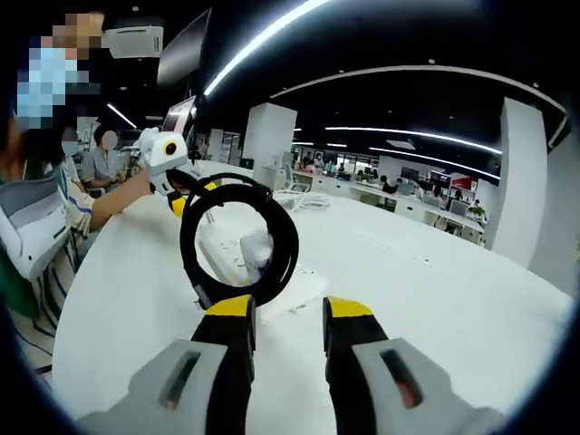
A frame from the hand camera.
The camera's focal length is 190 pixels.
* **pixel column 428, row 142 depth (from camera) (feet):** 13.0
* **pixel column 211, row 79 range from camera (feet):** 10.8
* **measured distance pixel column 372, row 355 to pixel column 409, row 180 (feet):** 19.3
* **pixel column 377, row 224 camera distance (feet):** 2.0
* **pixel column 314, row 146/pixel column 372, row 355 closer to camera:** pixel column 372, row 355
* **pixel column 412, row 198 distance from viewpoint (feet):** 9.2
